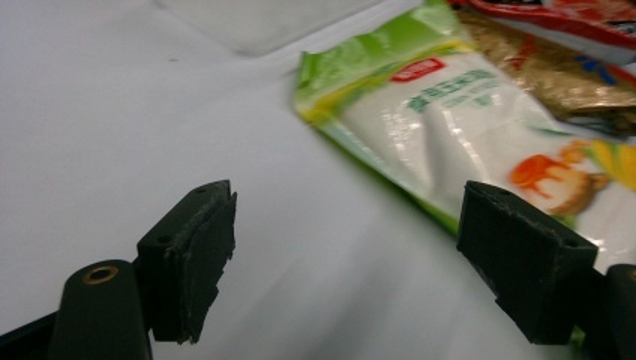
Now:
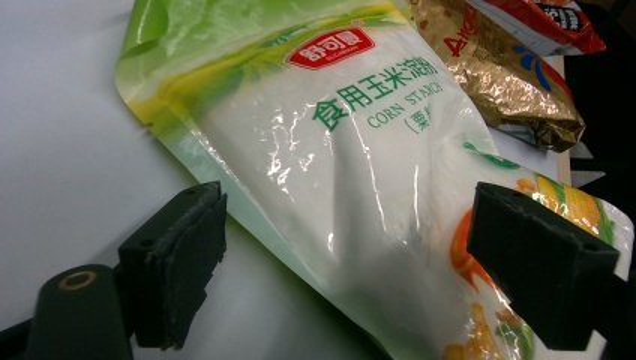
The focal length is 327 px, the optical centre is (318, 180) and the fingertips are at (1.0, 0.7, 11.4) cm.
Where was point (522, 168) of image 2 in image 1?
[579, 135]
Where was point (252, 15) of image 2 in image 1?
[363, 61]
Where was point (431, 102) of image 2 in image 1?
[488, 92]
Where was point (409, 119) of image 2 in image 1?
[473, 101]
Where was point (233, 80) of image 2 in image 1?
[356, 94]
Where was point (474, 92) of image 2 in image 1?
[541, 94]
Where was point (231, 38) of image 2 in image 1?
[351, 75]
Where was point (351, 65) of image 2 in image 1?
[430, 77]
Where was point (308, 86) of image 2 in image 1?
[403, 91]
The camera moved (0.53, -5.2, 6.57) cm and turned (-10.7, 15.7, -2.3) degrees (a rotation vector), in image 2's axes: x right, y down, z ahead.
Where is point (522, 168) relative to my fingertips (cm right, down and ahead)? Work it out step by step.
Match in image 1: (579, 135)
Lens distortion: small
With the camera's turn undone = (579, 135) rotated by (10.7, -15.7, 2.3) degrees = (465, 90)
Shift in y = 90 − 168 = -78 px
Pixels from centre = 90 − 180 = -90 px
Depth = (focal length × move down − pixels from centre × move ahead) ÷ shift = (327 × (-5.2) − (-90) × 6.57) ÷ (-78) = (-1700.4 − (-591.3)) ÷ (-78) = -1109.1 ÷ (-78) = 14.2 cm
Right of the camera = (x − centre x) × depth ÷ focal length = (522 − 318) × 14.2 ÷ 327 = 8.9 cm
Down from the camera = (y − centre y) × depth ÷ focal length = (168 − 180) × 14.2 ÷ 327 = -0.5 cm
Offset = (right, down, depth) − fingertips = (8.9, -0.5, 14.2) − (1.0, 0.7, 11.4) = (7.9, -1.2, 2.8) cm
If I closed now, would that point be between the fingertips? no
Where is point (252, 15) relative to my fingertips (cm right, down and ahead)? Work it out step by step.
Match in image 1: (363, 61)
Lens distortion: small
With the camera's turn undone = (363, 61) rotated by (10.7, -15.7, 2.3) degrees = (279, -14)
Shift in y = -14 − 15 = -29 px
Pixels from centre = -14 − 180 = -194 px
Depth = (focal length × move down − pixels from centre × move ahead) ÷ shift = (327 × (-5.2) − (-194) × 6.57) ÷ (-29) = (-1700.4 − (-1274.58)) ÷ (-29) = -425.82 ÷ (-29) = 14.7 cm
Right of the camera = (x − centre x) × depth ÷ focal length = (252 − 318) × 14.7 ÷ 327 = -3.0 cm
Down from the camera = (y − centre y) × depth ÷ focal length = (15 − 180) × 14.7 ÷ 327 = -7.4 cm
Offset = (right, down, depth) − fingertips = (-3.0, -7.4, 14.7) − (1.0, 0.7, 11.4) = (-4.0, -8.1, 3.3) cm
If I closed now, would that point be between the fingertips? no
